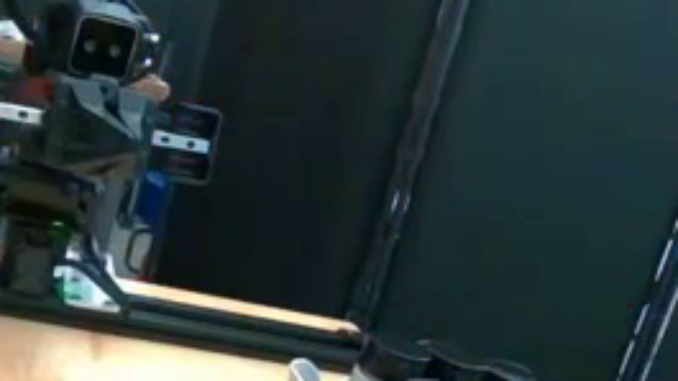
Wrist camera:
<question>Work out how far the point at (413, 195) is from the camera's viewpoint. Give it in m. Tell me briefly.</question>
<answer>The point at (413, 195) sits 1.507 m from the camera.</answer>
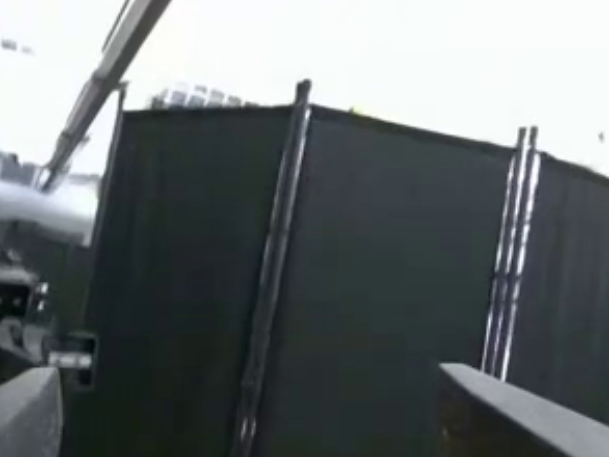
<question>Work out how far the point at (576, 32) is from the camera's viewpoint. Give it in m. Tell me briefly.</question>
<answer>The point at (576, 32) sits 3.571 m from the camera.</answer>
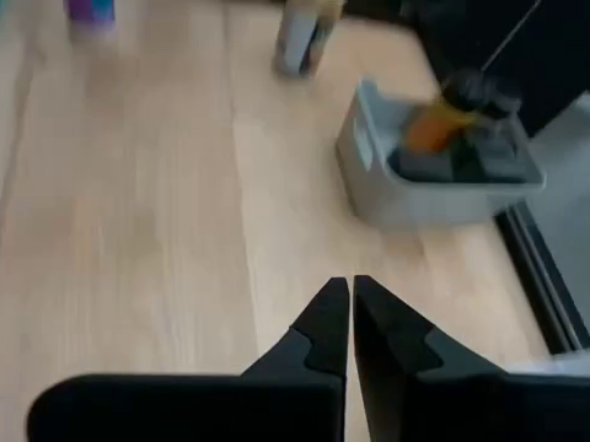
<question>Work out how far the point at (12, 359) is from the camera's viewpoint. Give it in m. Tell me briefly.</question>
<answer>The point at (12, 359) sits 0.276 m from the camera.</answer>
